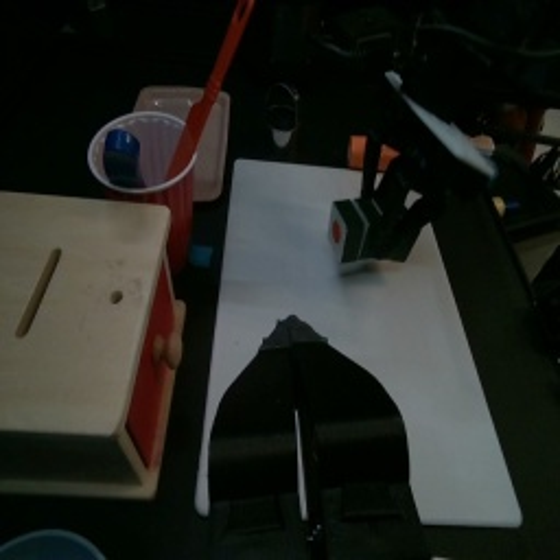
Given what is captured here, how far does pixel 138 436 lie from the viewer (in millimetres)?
252

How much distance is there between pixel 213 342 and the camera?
356 mm

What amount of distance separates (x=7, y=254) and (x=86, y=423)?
0.14m

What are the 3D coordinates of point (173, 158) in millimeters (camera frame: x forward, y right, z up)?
(355, -114, 97)

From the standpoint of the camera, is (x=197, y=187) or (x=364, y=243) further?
(x=197, y=187)

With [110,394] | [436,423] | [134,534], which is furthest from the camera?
[436,423]

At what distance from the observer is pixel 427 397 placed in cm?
32.9

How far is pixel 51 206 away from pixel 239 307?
19.0 cm

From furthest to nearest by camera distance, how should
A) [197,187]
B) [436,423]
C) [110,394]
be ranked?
1. [197,187]
2. [436,423]
3. [110,394]

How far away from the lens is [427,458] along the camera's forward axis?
11.70 inches

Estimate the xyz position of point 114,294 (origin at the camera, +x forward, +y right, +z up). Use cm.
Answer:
(24.3, -12.1, -0.7)

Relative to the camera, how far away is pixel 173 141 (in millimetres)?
384

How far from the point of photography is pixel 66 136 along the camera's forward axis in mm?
569

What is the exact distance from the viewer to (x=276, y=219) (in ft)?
1.52

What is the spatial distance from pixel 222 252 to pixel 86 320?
21.5cm

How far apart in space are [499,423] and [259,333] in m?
0.24

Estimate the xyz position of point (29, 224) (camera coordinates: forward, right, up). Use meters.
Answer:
(0.274, -0.207, 0.035)

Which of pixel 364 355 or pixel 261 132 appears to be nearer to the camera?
pixel 364 355

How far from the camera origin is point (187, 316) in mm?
374

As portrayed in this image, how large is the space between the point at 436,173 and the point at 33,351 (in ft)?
1.08

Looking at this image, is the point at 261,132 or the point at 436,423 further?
the point at 261,132

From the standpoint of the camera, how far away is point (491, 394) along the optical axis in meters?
0.33

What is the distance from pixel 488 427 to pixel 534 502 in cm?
5.2
